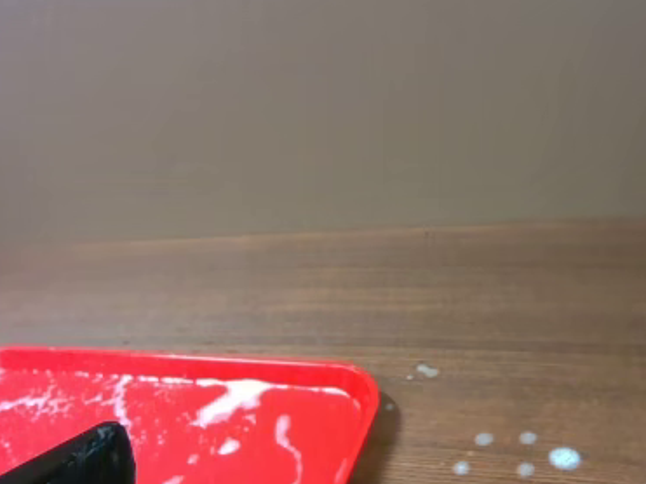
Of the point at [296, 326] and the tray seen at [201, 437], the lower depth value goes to the tray seen at [201, 437].
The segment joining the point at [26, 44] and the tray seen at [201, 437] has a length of 55.6 cm.
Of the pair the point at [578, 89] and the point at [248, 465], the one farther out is the point at [578, 89].
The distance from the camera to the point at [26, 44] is 71.8 cm.
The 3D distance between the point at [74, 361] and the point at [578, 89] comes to 52.1 cm.
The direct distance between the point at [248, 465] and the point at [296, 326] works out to 15.9 cm.
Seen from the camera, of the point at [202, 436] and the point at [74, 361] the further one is the point at [74, 361].
